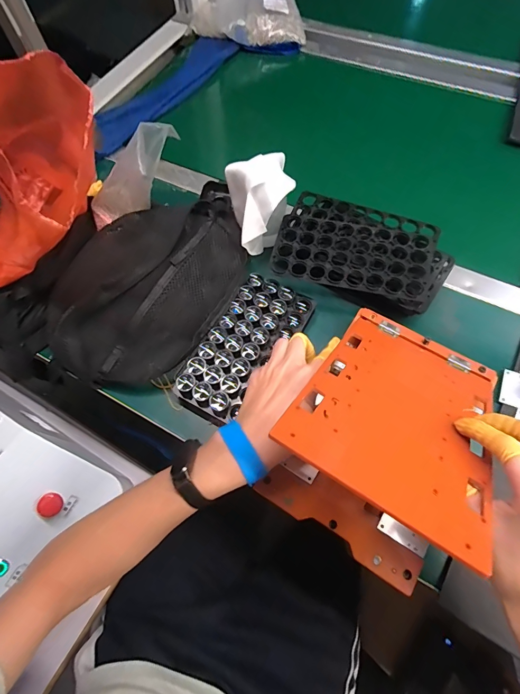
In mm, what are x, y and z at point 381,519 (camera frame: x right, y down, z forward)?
(118, 169, 348)

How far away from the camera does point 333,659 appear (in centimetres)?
48.9

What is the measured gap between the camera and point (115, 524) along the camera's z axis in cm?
31.7

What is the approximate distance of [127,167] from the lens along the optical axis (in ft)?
1.767

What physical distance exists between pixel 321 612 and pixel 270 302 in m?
0.459

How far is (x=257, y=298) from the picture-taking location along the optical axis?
0.463 meters

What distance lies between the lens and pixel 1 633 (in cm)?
28.0

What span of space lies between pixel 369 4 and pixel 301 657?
153.2 cm

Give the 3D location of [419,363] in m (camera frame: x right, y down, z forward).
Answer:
(0.173, 0.018, 0.388)

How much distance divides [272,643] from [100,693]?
22.3 centimetres

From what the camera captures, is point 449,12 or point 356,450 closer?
point 356,450

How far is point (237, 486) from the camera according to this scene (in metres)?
0.320

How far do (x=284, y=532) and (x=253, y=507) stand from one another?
2.54 inches

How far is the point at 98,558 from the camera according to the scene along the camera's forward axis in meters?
0.317

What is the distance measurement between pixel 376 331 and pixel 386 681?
30.52 inches

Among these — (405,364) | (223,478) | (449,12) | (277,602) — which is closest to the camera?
(223,478)

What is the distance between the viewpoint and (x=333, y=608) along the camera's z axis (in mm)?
528

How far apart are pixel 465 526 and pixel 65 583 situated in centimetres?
32.4

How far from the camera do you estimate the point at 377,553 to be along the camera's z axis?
339 mm

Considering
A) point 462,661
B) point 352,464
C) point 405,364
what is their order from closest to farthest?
point 352,464 < point 405,364 < point 462,661

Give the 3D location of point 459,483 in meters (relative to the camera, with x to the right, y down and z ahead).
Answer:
(0.149, 0.102, 0.267)

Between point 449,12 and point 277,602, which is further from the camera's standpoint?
point 449,12

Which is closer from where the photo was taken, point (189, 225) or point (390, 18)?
point (189, 225)
